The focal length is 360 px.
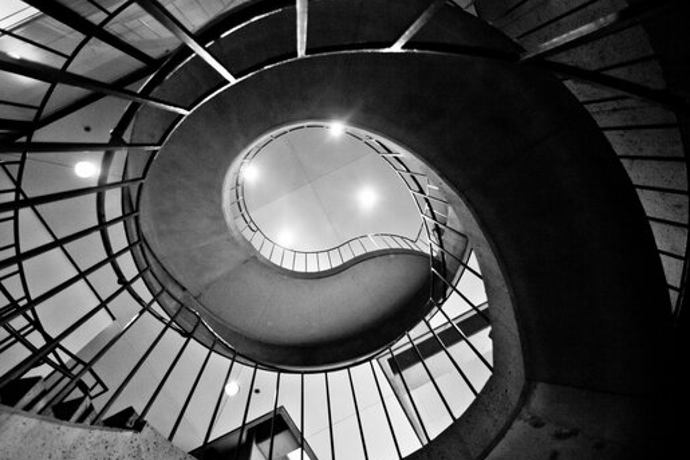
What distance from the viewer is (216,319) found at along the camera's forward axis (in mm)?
6039

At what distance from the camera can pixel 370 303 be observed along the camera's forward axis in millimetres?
6429

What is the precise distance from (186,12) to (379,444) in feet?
34.4

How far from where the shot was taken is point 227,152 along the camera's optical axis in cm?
457

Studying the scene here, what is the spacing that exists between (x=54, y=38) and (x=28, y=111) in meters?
1.52

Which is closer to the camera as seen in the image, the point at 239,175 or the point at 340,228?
the point at 239,175

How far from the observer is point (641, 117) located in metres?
3.22

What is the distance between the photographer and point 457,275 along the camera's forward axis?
18.8ft

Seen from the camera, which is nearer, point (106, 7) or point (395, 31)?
point (395, 31)

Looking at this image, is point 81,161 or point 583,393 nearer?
point 583,393

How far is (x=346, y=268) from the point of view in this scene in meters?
6.23

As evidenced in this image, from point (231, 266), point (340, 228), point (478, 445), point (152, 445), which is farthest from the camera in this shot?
point (340, 228)

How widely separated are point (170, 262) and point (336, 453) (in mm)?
7166

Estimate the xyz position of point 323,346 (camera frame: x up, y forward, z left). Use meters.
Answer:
(-2.05, 6.45, 0.38)

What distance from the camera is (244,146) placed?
4542mm

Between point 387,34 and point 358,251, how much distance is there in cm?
909

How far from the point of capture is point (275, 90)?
392cm

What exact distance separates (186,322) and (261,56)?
14.6ft

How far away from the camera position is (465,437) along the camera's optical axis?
300 centimetres

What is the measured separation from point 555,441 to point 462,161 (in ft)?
7.52

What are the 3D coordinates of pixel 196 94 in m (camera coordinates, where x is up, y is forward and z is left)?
(1.43, 3.80, 1.57)

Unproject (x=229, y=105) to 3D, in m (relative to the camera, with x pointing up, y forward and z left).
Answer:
(1.43, 4.12, 1.32)

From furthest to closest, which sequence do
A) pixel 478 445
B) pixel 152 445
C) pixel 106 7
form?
pixel 106 7, pixel 478 445, pixel 152 445
